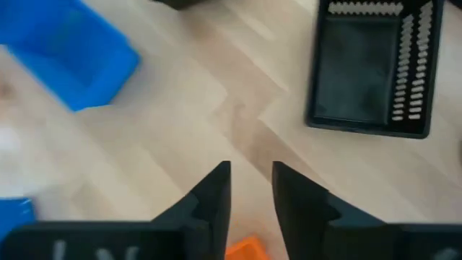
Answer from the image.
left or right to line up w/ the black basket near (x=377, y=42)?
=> Right, I think.
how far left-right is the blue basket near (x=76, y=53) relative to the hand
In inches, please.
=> 10 inches left, approximately.
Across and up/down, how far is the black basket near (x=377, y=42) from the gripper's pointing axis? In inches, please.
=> The gripper should go 6 inches right and 2 inches up.
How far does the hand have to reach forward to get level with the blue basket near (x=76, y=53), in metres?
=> Close to 0.28 metres.
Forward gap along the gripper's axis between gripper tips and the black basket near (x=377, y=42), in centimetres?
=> The black basket near (x=377, y=42): 20 centimetres.
